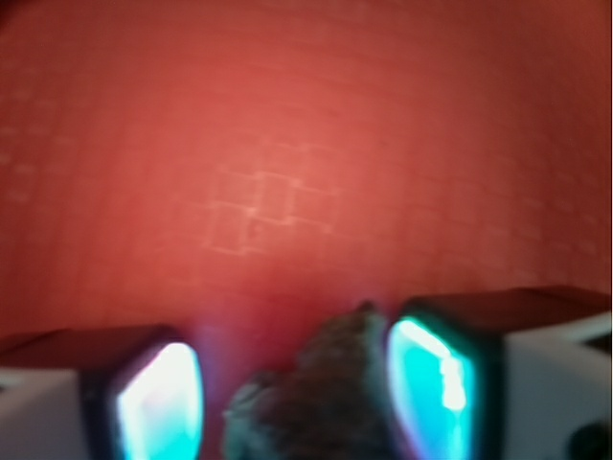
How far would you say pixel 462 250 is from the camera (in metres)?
0.09

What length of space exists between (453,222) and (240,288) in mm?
62

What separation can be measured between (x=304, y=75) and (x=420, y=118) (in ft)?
0.12

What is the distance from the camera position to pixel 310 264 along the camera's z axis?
85mm

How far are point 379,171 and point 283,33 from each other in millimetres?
50

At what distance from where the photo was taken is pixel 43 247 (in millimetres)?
82

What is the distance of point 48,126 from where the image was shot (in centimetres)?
8.4

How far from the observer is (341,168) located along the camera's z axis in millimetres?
88

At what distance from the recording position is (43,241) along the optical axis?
82mm

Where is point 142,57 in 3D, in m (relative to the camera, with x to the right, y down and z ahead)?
(-0.043, -0.051, 0.088)

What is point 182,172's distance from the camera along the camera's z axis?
0.09 m

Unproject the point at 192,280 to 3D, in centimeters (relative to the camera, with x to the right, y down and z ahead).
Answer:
(-2.6, 1.2, 8.3)

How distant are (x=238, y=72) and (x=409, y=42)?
0.173 ft

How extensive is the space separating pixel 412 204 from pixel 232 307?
2.24 inches

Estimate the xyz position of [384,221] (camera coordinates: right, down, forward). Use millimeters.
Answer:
(26, -4, 87)

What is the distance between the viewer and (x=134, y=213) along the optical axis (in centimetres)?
8.4

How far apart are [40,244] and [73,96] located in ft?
0.14

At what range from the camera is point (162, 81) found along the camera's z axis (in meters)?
0.09
